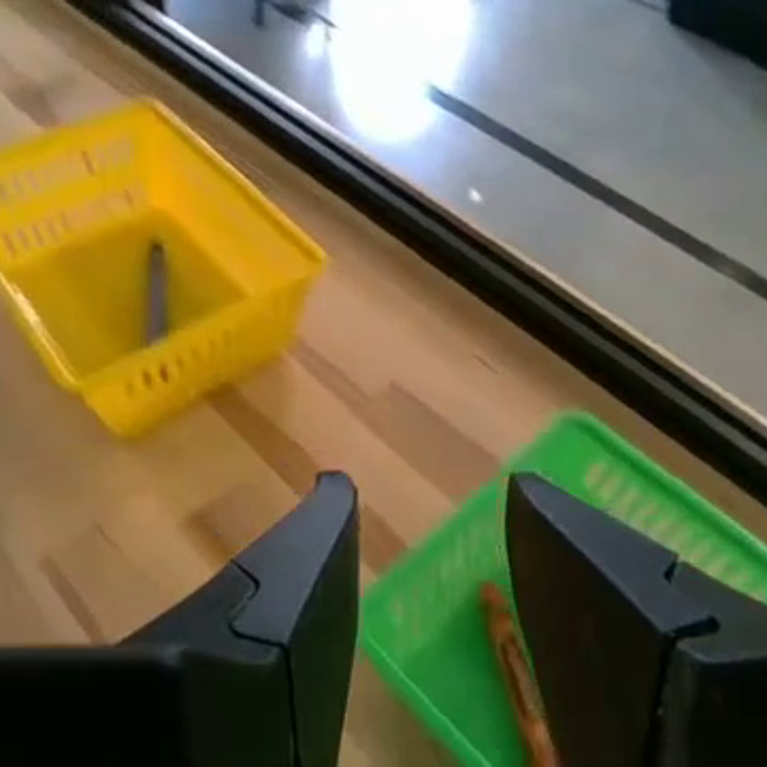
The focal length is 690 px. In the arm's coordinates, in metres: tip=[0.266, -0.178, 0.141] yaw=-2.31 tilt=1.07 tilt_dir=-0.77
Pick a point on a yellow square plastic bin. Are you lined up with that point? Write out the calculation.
Yellow square plastic bin: pixel (116, 184)
Going straight down, the gripper lands at: (399, 692)
Offset right in the picture ≈ -0.140 m
Offset up in the picture ≈ 0.251 m
Picture right, in the arm's axes = (cos(yaw), sin(yaw)) = (cos(-2.31), sin(-2.31)) = (-0.674, -0.739)
Picture up, in the arm's axes = (-sin(yaw), cos(yaw)) = (0.739, -0.674)
Move = offset right × picture right + offset up × picture up = -0.140 × (-0.674, -0.739) + 0.251 × (0.739, -0.674) = (0.280, -0.066) m
New position = tip + move = (0.266, -0.178) + (0.280, -0.066) = (0.546, -0.244) m
Length of the move = √(0.280² + (-0.066)²) = 0.288 m
Lined up (within 0.02 m)? 0.288 ≥ 0.02, so no
